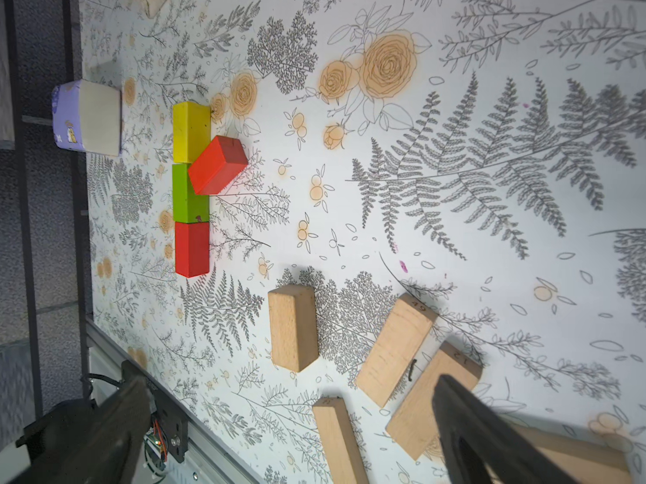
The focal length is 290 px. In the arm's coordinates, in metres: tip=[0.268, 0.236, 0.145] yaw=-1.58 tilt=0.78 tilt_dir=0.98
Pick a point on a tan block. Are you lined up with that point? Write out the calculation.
Tan block: at (409, 323)
Spot straight below the gripper: (413, 295)
Gap right in the image ≈ 0.000 m
Gap up in the image ≈ -0.016 m
Image right, in the arm's axes = (cos(yaw), sin(yaw)) = (cos(-1.58), sin(-1.58)) = (-0.009, -1.000)
Image up, in the arm's axes = (-sin(yaw), cos(yaw)) = (1.000, -0.009)
Move = gap right × image right + gap up × image up = 0.000 × (-0.009, -1.000) + (-0.016) × (1.000, -0.009) = (-0.016, 0.000) m
New position = tip + move = (0.268, 0.236) + (-0.016, 0.000) = (0.252, 0.236) m
Length of the move = √((-0.016)² + 0.000²) = 0.016 m
Lined up (within 0.02 m)? 0.016 < 0.02, so yes
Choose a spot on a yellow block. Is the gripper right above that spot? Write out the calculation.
Yellow block: at (191, 115)
Spot straight below the gripper: (413, 295)
Gap right in the image ≈ -0.222 m
Gap up in the image ≈ 0.143 m
Image right, in the arm's axes = (cos(yaw), sin(yaw)) = (cos(-1.58), sin(-1.58)) = (-0.009, -1.000)
Image up, in the arm's axes = (-sin(yaw), cos(yaw)) = (1.000, -0.009)
Move = gap right × image right + gap up × image up = -0.222 × (-0.009, -1.000) + 0.143 × (1.000, -0.009) = (0.145, 0.221) m
New position = tip + move = (0.268, 0.236) + (0.145, 0.221) = (0.413, 0.457) m
Length of the move = √(0.145² + 0.221²) = 0.264 m
Lined up (within 0.02 m)? 0.264 ≥ 0.02, so no
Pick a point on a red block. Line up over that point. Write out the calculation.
Red block: at (220, 163)
Spot straight below the gripper: (413, 295)
Gap right in the image ≈ -0.172 m
Gap up in the image ≈ 0.091 m
Image right, in the arm's axes = (cos(yaw), sin(yaw)) = (cos(-1.58), sin(-1.58)) = (-0.009, -1.000)
Image up, in the arm's axes = (-sin(yaw), cos(yaw)) = (1.000, -0.009)
Move = gap right × image right + gap up × image up = -0.172 × (-0.009, -1.000) + 0.091 × (1.000, -0.009) = (0.093, 0.171) m
New position = tip + move = (0.268, 0.236) + (0.093, 0.171) = (0.361, 0.407) m
Length of the move = √(0.093² + 0.171²) = 0.195 m
Lined up before moving (within 0.02 m)? 0.195 ≥ 0.02, so no
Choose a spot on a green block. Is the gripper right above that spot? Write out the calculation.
Green block: at (191, 207)
Spot straight below the gripper: (413, 295)
Gap right in the image ≈ -0.229 m
Gap up in the image ≈ 0.052 m
Image right, in the arm's axes = (cos(yaw), sin(yaw)) = (cos(-1.58), sin(-1.58)) = (-0.009, -1.000)
Image up, in the arm's axes = (-sin(yaw), cos(yaw)) = (1.000, -0.009)
Move = gap right × image right + gap up × image up = -0.229 × (-0.009, -1.000) + 0.052 × (1.000, -0.009) = (0.054, 0.229) m
New position = tip + move = (0.268, 0.236) + (0.054, 0.229) = (0.322, 0.465) m
Length of the move = √(0.054² + 0.229²) = 0.235 m
Lined up (within 0.02 m)? 0.235 ≥ 0.02, so no
